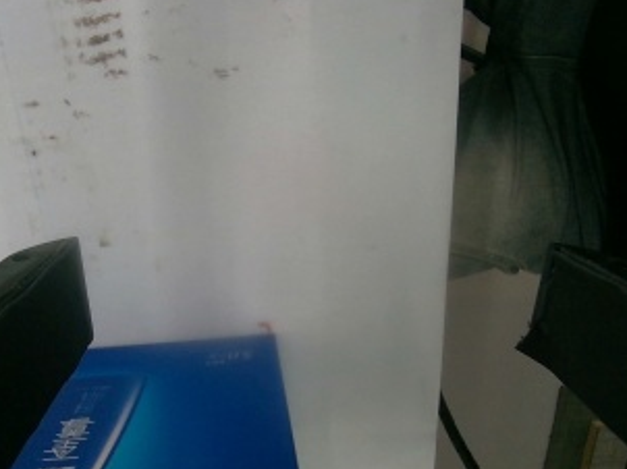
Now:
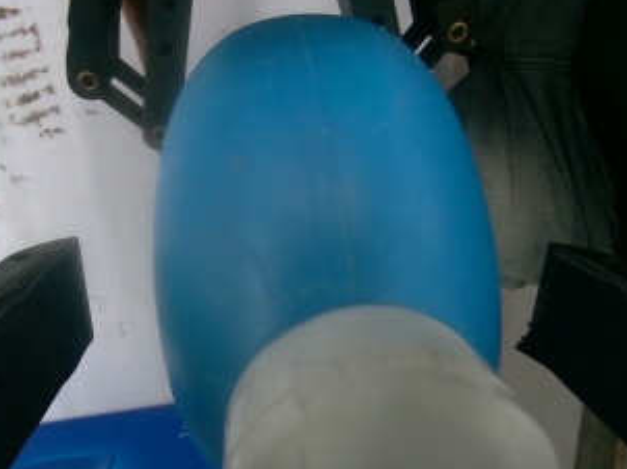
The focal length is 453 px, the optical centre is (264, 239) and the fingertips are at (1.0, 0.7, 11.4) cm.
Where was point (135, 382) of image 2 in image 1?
[166, 317]
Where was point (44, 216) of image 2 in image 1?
[100, 151]
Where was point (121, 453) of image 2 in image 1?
[155, 373]
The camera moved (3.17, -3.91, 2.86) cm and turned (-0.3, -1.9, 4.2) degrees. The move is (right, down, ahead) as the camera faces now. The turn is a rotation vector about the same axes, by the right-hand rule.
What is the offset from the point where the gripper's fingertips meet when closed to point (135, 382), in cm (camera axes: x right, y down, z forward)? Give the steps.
Same point in image 1: (166, 317)
Lens distortion: small
Without the rotation = (166, 317) rotated by (0.3, 1.9, -4.2) degrees = (188, 320)
Shift in y = 320 - 382 = -62 px
Pixels from centre = 320 - 239 = 81 px
Depth = (focal length * move down - pixels from centre * move ahead) / shift = (453 * (-3.91) - 81 * 2.86) / (-62) = (-1771.23 - 231.66) / (-62) = -2002.89 / (-62) = 32.3 cm
Right of the camera = (x - centre x) * depth / focal length = (135 - 264) * 32.3 / 453 = -9.2 cm
Down from the camera = (y - centre y) * depth / focal length = (382 - 239) * 32.3 / 453 = 10.2 cm
Offset = (right, down, depth) - fingertips = (-9.2, 10.2, 32.3) - (1.0, 0.7, 11.4) = (-10.2, 9.5, 20.9) cm
Between the fingers? no
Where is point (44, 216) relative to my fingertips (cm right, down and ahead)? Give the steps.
Same point in image 1: (100, 151)
Lens distortion: small
Without the rotation = (100, 151) rotated by (0.3, 1.9, -4.2) degrees = (111, 161)
Shift in x = 111 - 44 = 67 px
Pixels from centre = 111 - 264 = -153 px
Depth = (focal length * move right - pixels from centre * move ahead) / shift = (453 * 3.17 - (-153) * 2.86) / 67 = (1436.01 - (-437.58)) / 67 = 1873.59 / 67 = 28.0 cm
Right of the camera = (x - centre x) * depth / focal length = (44 - 264) * 28.0 / 453 = -13.6 cm
Down from the camera = (y - centre y) * depth / focal length = (216 - 239) * 28.0 / 453 = -1.4 cm
Offset = (right, down, depth) - fingertips = (-13.6, -1.4, 28.0) - (1.0, 0.7, 11.4) = (-14.6, -2.1, 16.6) cm
Between the fingers? no
